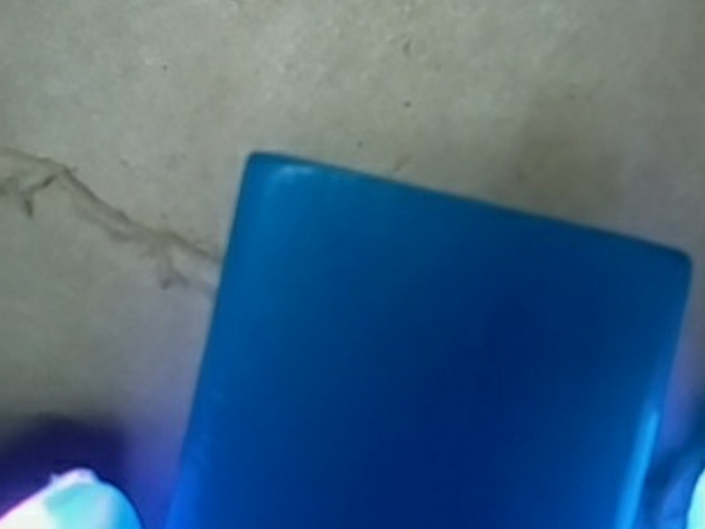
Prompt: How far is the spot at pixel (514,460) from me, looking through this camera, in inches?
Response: 2.1 inches

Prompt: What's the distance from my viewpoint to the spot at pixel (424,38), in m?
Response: 0.059 metres

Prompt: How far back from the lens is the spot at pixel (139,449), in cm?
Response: 6.4 centimetres

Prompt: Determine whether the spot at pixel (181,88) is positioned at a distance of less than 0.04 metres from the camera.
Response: no

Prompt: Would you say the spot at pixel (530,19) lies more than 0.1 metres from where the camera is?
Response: no

